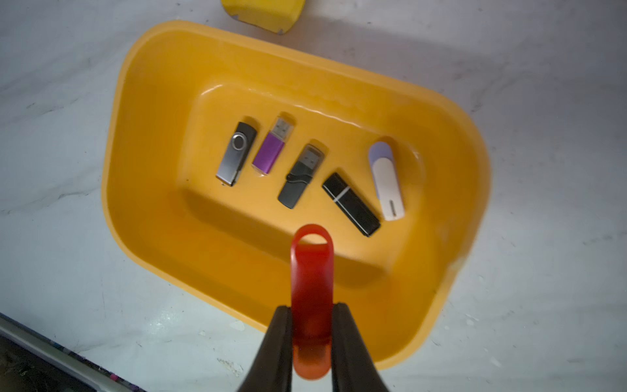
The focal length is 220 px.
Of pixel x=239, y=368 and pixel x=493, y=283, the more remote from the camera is pixel x=239, y=368.
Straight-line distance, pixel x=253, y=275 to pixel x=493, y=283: 19.6 cm.
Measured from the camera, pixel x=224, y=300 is 15.5 cm away.
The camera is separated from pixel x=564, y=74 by 15.4 cm.
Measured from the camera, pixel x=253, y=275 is 18.5 cm away.
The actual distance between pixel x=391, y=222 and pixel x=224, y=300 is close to 14.1 cm.
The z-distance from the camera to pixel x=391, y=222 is 18.6 cm.
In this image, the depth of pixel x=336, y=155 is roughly 19.1 cm.
